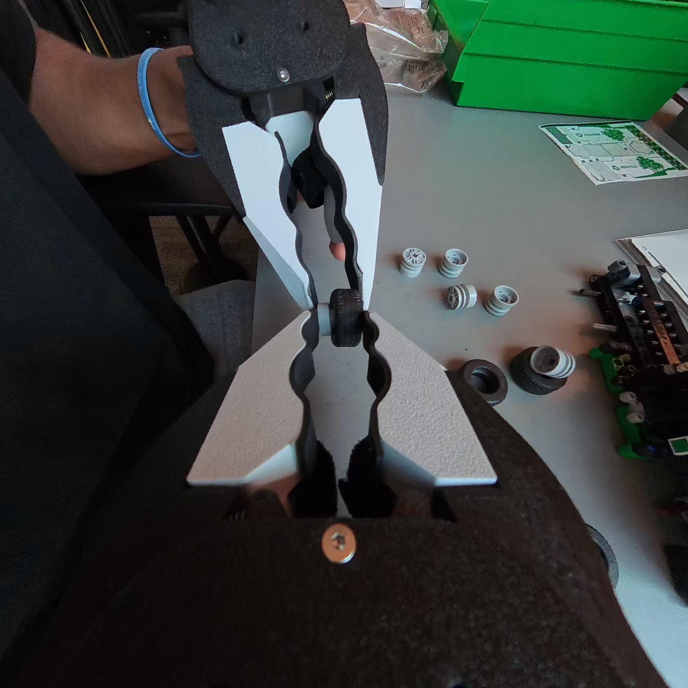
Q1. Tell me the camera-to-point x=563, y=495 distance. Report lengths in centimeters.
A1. 6.1 cm

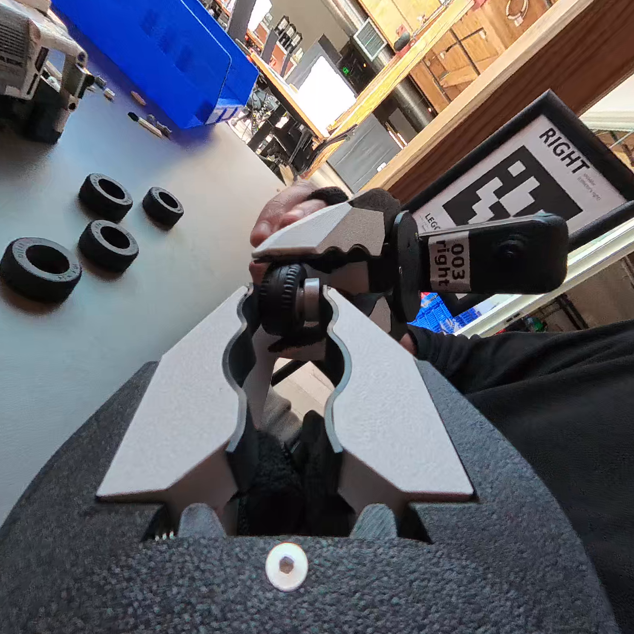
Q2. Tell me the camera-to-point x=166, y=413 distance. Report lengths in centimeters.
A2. 7.6 cm

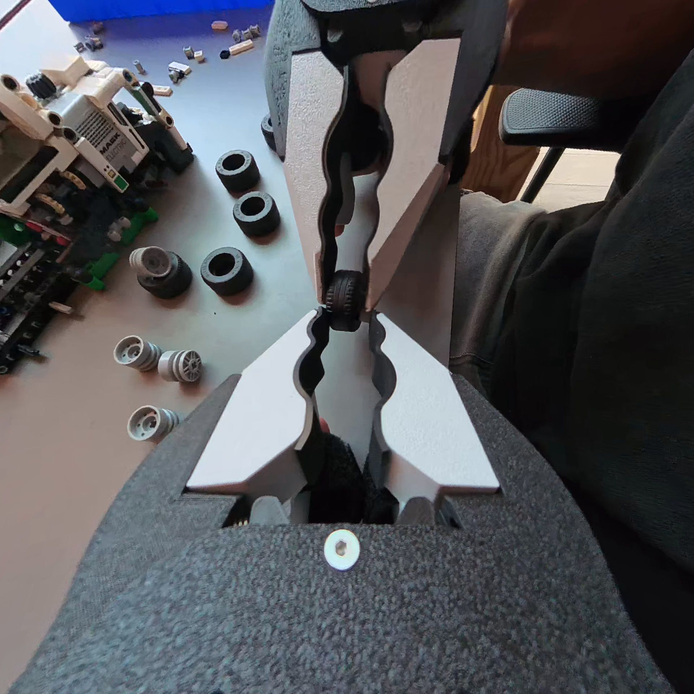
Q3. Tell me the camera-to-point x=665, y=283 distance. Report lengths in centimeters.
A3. 14.4 cm

